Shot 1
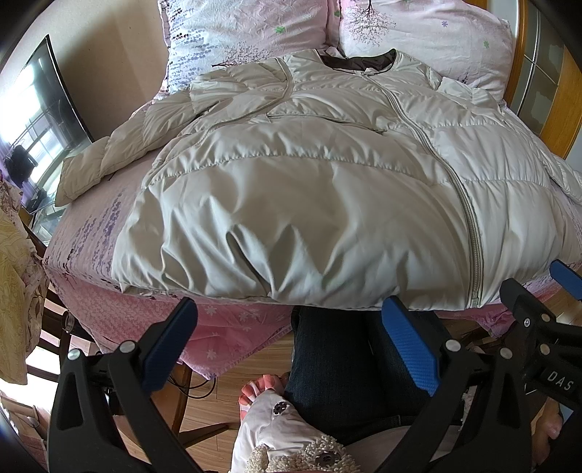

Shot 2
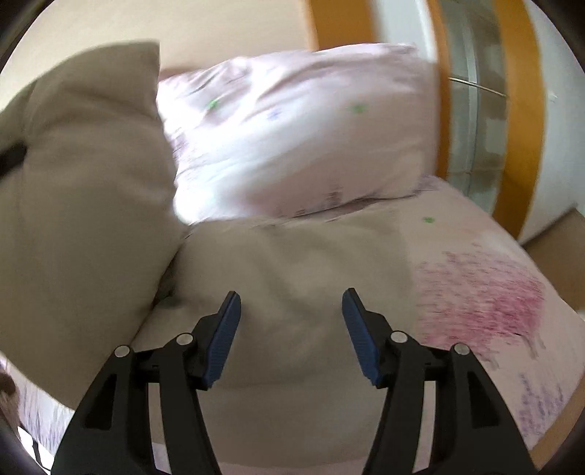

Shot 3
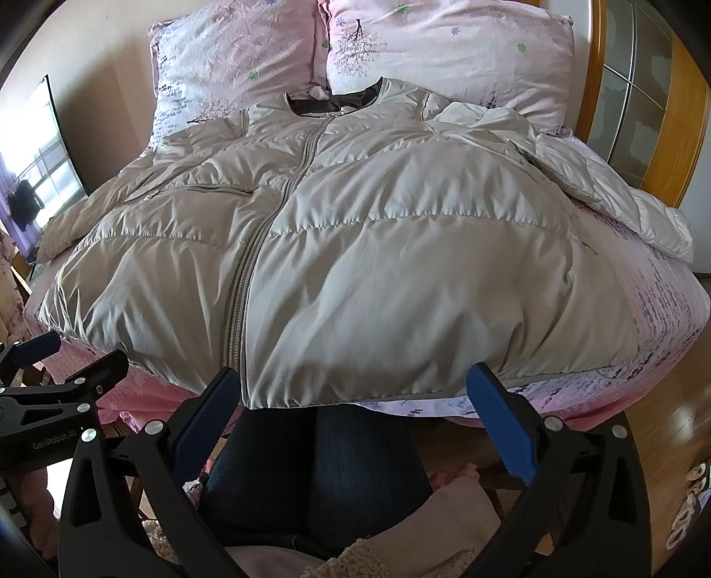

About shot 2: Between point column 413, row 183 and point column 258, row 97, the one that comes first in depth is point column 258, row 97.
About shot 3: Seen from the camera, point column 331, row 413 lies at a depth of 0.350 m.
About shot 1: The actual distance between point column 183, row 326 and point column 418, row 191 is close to 0.160 m.
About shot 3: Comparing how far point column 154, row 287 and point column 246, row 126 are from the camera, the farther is point column 246, row 126.
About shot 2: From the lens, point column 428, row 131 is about 0.379 m away.
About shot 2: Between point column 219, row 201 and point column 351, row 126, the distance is 0.253 m.
